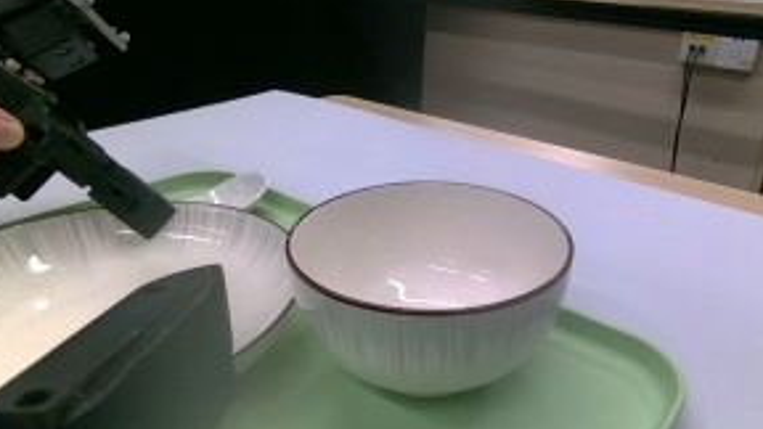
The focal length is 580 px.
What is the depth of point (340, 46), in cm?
134.2
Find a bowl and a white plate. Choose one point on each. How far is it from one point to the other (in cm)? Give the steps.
Bowl: at (427, 263), depth ≈ 28.9 cm
White plate: at (1, 295), depth ≈ 29.7 cm
Gap in the image plane ≈ 22.3 cm
Depth gap = 29.7 - 28.9 = 0.8 cm
Straight-line distance = √(gap in the image plane² + depth gap²) = √(22.3² + 0.8²) = 22.3 cm
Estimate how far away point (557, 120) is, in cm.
174.0
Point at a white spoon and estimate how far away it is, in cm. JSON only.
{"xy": [237, 191], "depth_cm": 39.4}
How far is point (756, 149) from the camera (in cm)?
143.8
